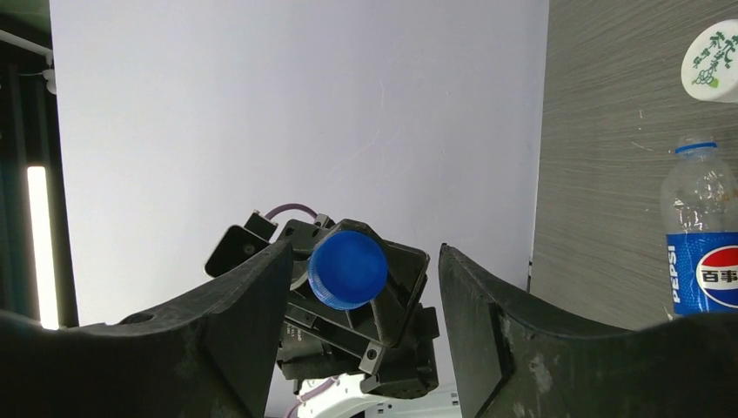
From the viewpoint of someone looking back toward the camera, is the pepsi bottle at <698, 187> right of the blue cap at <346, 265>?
No.
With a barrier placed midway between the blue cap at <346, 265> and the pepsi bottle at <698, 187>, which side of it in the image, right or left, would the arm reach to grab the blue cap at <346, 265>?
Left.
